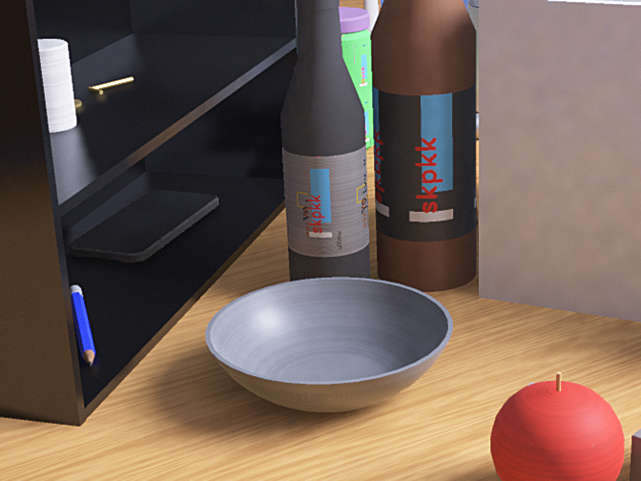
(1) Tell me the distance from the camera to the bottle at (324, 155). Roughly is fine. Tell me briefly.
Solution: About 89 centimeters from the camera.
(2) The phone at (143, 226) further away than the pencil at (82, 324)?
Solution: yes
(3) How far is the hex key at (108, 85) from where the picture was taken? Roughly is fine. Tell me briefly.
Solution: I'd estimate 99 centimeters.
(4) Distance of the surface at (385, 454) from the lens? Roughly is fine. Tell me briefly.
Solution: About 73 centimeters from the camera.
